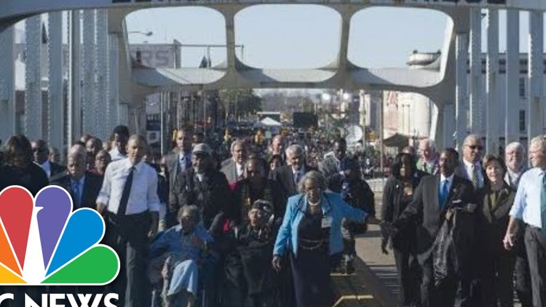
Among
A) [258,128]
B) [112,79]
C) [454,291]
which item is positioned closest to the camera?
[454,291]

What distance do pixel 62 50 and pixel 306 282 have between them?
21.3 meters

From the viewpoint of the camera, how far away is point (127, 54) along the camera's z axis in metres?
47.2

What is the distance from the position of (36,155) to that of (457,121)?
23.8m

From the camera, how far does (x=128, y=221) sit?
41.0 feet

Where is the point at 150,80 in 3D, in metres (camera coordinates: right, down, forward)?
(-4.01, -2.38, 47.55)

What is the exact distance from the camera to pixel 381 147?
193 ft

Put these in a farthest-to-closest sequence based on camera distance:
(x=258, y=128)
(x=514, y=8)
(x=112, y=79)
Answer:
(x=258, y=128) > (x=112, y=79) > (x=514, y=8)

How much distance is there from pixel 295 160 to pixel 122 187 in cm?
301

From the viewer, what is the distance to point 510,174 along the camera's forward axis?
13.2 meters

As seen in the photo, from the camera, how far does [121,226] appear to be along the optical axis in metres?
12.5

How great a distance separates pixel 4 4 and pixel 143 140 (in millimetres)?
9548

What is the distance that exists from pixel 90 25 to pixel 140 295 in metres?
22.5

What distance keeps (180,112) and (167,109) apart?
3.52 meters

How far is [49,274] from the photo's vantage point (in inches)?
512

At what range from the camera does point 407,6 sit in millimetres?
22215

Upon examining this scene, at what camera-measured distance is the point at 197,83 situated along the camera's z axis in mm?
47213

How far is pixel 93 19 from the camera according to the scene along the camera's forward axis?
114ft

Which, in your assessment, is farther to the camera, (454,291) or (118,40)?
(118,40)

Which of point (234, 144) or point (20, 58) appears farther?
point (20, 58)

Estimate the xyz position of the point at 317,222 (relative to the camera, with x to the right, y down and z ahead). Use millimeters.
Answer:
(376, 580, 12162)

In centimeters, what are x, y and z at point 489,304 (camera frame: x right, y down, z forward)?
(184, 128, 1236)

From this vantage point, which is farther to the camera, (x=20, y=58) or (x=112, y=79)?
(x=20, y=58)
